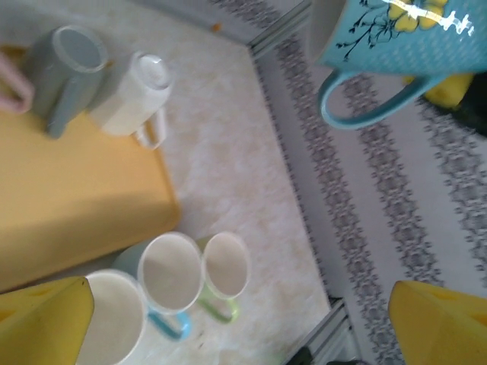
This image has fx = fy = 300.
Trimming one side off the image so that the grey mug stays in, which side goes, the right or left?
Right.

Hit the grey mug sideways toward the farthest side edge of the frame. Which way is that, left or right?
Right.

